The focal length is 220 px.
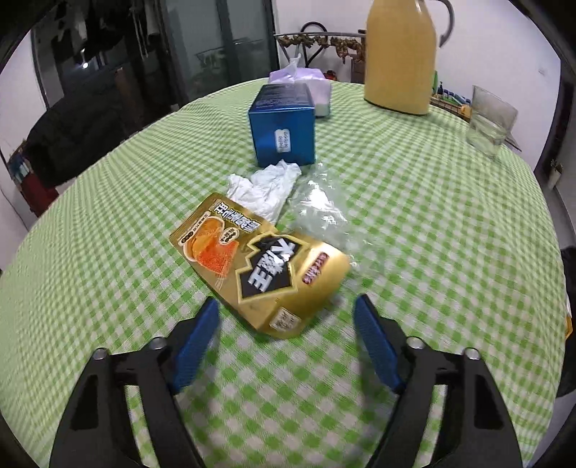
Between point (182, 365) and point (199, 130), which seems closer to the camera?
point (182, 365)

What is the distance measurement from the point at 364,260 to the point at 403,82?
34.2 cm

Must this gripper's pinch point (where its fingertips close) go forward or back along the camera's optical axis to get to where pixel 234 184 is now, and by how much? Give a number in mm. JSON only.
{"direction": "forward", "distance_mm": 54}

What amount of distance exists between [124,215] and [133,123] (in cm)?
77.2

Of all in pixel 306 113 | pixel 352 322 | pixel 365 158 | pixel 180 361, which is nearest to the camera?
pixel 180 361

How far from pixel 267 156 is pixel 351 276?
13.5cm

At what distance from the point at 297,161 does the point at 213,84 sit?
6.964 ft

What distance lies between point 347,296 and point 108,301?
0.18 metres

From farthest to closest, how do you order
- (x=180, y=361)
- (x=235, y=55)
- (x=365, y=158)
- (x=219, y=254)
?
(x=235, y=55)
(x=365, y=158)
(x=219, y=254)
(x=180, y=361)

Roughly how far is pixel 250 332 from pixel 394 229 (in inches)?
4.93

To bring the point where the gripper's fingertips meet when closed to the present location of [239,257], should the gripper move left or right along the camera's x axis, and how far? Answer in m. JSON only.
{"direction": "left", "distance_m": 0.028}

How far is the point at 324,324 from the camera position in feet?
0.39

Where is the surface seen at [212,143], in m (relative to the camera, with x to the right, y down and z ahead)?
(-0.098, -0.133, 0.268)

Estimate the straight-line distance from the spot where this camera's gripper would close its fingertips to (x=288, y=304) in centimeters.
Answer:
2.0

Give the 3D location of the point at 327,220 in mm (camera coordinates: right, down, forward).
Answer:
(27, -14, 138)

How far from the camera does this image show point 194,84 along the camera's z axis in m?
1.49

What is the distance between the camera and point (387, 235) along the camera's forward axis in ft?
0.50

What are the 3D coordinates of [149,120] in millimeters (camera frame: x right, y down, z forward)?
(-1975, -1780, 2429)

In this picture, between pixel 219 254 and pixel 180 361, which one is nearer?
pixel 180 361

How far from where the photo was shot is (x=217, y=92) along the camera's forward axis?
18.40 inches

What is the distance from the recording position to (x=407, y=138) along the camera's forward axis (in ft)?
0.81

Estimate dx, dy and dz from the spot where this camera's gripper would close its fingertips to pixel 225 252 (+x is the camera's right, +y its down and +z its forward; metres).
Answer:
(-0.038, -0.028, 0.011)

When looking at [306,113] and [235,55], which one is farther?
[235,55]

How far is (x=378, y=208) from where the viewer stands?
170 mm

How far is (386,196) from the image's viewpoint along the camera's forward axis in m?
0.18

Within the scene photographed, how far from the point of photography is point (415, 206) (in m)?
0.17

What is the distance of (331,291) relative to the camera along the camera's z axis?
112 mm
